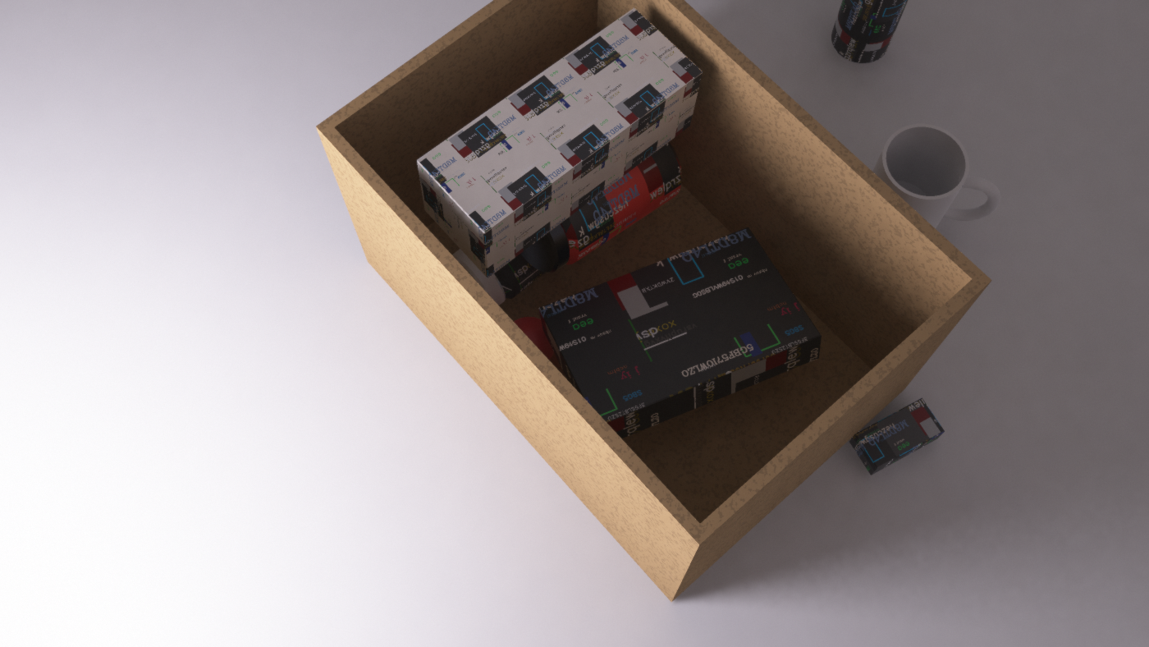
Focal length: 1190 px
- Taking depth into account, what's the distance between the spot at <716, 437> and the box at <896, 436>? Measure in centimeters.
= 14.0
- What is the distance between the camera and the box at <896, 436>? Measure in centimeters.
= 93.7
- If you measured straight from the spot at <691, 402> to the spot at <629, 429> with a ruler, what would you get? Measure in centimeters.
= 5.0
